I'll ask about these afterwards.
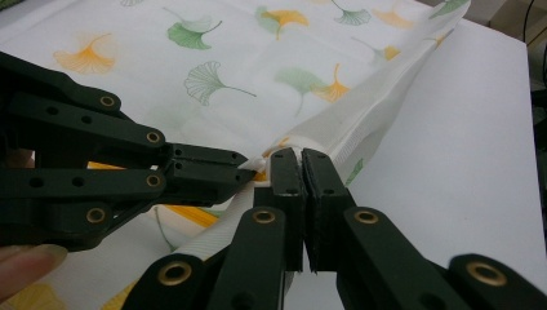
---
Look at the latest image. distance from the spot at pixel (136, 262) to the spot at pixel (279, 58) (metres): 0.221
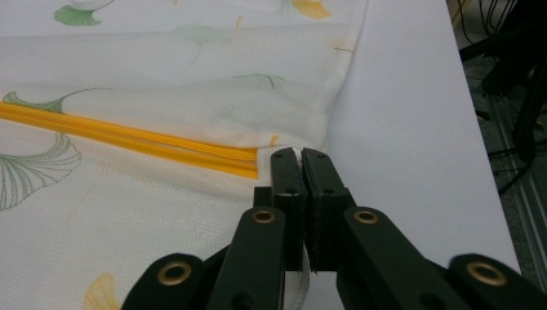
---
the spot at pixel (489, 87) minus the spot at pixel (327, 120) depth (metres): 0.969
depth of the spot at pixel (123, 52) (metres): 0.237
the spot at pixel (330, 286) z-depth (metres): 0.134
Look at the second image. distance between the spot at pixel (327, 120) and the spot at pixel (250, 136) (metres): 0.058
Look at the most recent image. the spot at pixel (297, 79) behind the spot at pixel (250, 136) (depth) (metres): 0.053
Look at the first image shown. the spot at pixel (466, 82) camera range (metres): 0.308
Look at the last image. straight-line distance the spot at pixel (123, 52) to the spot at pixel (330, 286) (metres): 0.239
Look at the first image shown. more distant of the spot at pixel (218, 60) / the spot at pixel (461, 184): spot at pixel (218, 60)
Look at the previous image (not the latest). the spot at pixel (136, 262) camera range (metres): 0.170
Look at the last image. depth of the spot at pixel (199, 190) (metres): 0.161
